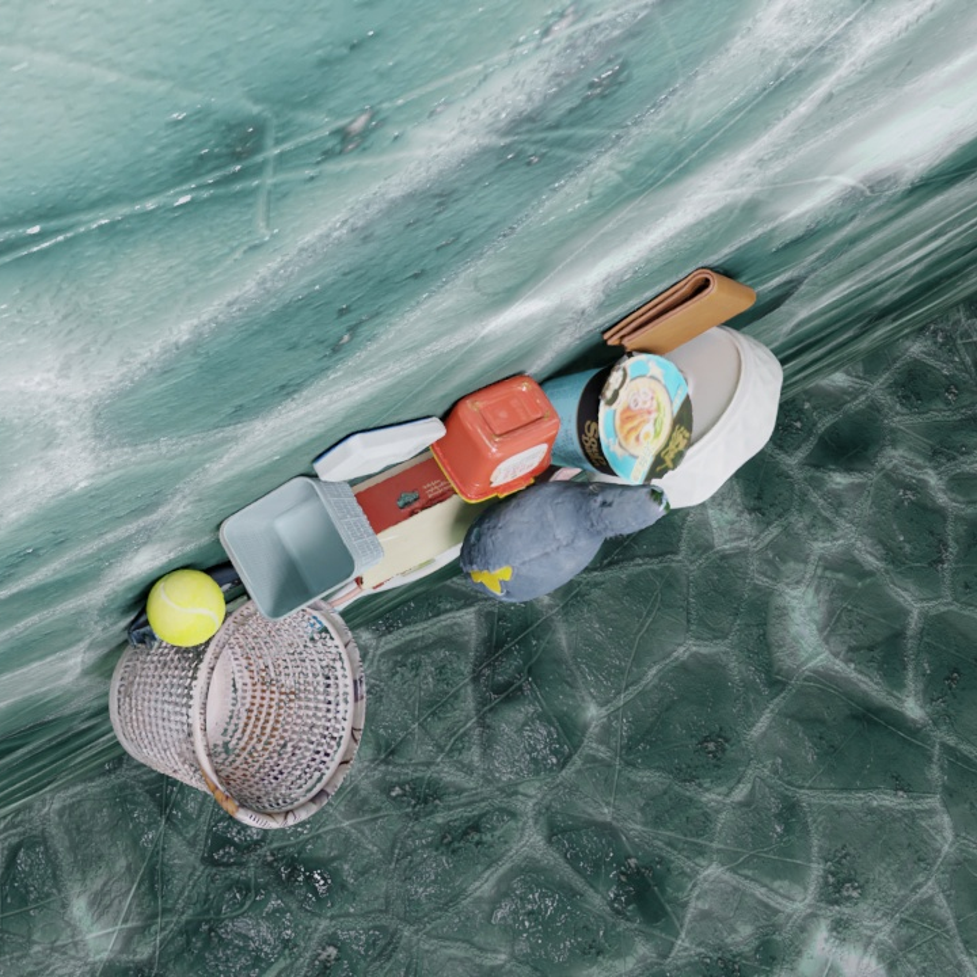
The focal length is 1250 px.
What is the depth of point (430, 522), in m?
1.115
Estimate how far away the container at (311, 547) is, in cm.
100.4
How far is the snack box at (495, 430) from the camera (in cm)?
102.2
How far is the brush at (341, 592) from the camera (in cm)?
136.2
